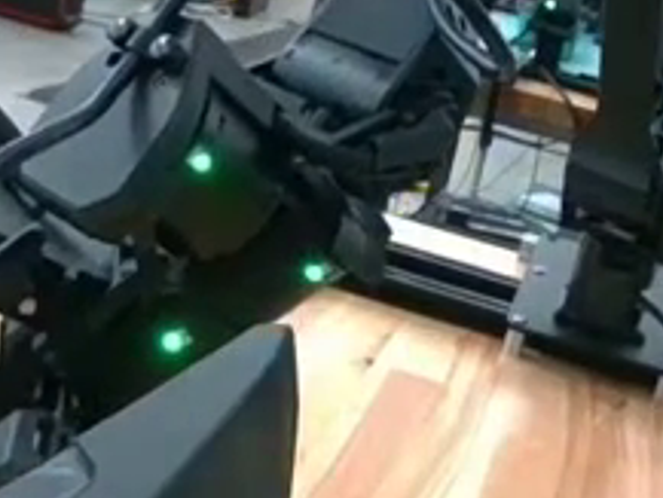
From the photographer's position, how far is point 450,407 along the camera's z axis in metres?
0.59

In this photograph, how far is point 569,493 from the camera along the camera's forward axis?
0.52m

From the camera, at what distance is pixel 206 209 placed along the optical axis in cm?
34.6

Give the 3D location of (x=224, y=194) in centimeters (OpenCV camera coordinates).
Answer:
(-3.5, -1.9, 34.6)

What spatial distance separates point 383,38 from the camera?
39.9 centimetres

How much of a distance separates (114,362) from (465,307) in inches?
14.86

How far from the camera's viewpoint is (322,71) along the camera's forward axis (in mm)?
395

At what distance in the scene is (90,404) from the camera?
36.4 cm

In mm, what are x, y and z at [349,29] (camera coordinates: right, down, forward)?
(8, -91, 406)

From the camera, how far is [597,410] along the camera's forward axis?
2.020 ft

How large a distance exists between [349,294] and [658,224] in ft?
0.73

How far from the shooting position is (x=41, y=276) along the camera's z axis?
34.0 centimetres

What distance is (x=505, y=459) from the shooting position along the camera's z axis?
0.55 m

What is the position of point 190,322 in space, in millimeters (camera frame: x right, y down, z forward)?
(-48, 26, 362)

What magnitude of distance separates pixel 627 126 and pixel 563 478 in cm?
21.3
